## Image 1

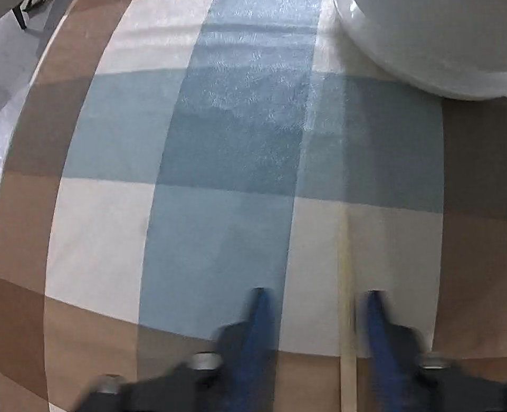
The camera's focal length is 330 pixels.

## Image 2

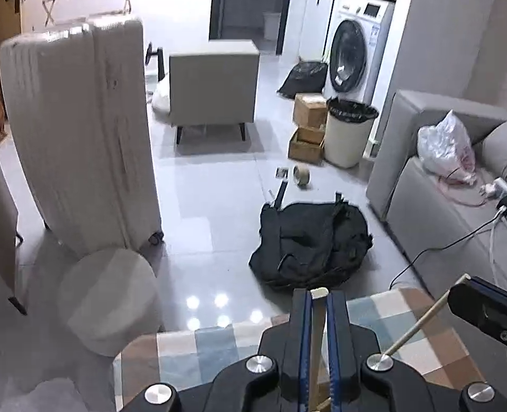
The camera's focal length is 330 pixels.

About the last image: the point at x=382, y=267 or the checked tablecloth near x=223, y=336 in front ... checked tablecloth near x=223, y=336
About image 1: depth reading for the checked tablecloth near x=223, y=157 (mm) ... 142
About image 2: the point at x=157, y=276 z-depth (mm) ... 1008
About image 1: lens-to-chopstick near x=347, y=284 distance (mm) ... 122
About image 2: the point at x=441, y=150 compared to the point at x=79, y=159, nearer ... point at x=79, y=159
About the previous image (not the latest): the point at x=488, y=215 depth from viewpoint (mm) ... 117
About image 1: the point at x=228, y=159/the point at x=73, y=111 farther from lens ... point at x=73, y=111
